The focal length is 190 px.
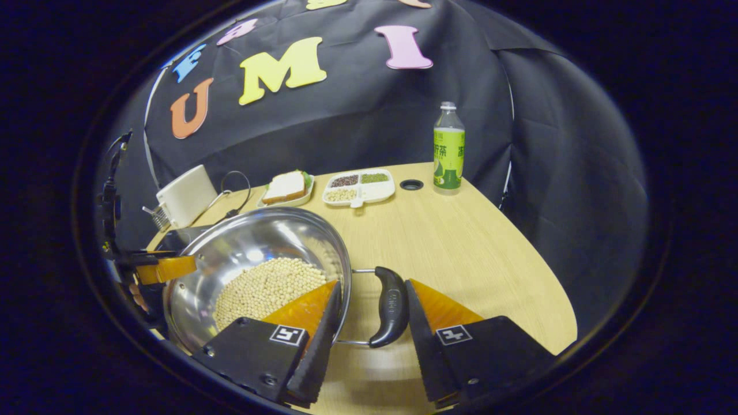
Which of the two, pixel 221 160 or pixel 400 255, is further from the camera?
pixel 221 160

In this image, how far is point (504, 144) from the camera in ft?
1.812

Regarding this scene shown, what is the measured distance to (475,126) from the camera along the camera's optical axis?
0.538 meters

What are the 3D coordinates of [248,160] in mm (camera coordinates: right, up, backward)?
(-485, 231, -602)

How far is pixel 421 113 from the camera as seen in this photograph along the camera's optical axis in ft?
1.786

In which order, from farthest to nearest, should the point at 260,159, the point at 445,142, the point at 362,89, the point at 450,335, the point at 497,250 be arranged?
the point at 260,159, the point at 362,89, the point at 445,142, the point at 497,250, the point at 450,335

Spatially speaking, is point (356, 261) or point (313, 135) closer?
point (356, 261)

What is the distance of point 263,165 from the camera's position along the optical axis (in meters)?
0.623

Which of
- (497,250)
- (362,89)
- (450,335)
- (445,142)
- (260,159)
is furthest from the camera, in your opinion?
(260,159)

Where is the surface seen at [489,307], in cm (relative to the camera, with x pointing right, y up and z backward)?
(13.0, -11.8, -14.5)

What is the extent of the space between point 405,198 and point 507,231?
0.207 m

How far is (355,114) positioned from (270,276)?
58.6 centimetres

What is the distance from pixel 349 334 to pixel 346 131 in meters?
0.630

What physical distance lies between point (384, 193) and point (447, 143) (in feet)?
0.543

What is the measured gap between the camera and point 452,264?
211 millimetres

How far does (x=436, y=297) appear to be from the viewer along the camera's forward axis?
0.105m

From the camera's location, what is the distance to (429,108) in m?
0.529

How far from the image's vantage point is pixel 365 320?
0.537ft

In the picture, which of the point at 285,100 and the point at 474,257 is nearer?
the point at 474,257

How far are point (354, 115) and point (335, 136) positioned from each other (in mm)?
106

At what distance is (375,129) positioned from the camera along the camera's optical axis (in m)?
0.584

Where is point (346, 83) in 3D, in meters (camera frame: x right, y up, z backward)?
(-0.081, 0.489, -0.484)

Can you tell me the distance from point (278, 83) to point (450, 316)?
800mm
